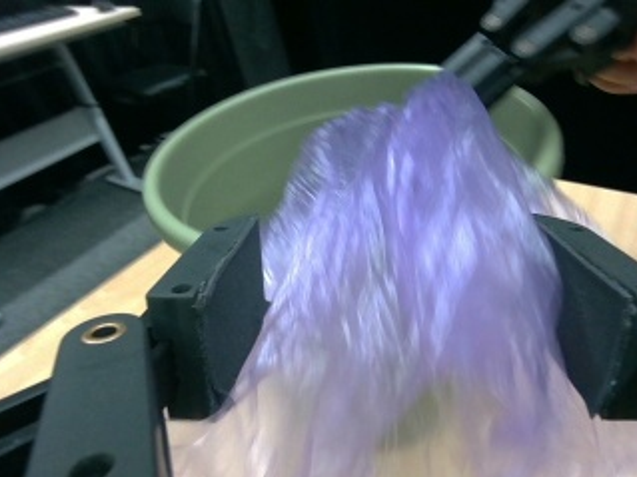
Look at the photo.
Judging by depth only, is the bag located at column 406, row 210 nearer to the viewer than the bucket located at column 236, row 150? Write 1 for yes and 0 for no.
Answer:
1
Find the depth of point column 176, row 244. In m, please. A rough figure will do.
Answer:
The camera is 0.19 metres from point column 176, row 244.
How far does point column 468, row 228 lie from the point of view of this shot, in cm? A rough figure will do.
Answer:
9 centimetres from the camera.
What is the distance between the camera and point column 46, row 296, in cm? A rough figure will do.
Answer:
Estimated at 158 centimetres.
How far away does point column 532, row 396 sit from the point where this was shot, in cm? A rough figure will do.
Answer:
The depth is 8 centimetres.
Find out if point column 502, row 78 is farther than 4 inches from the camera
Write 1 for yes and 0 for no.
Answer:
1
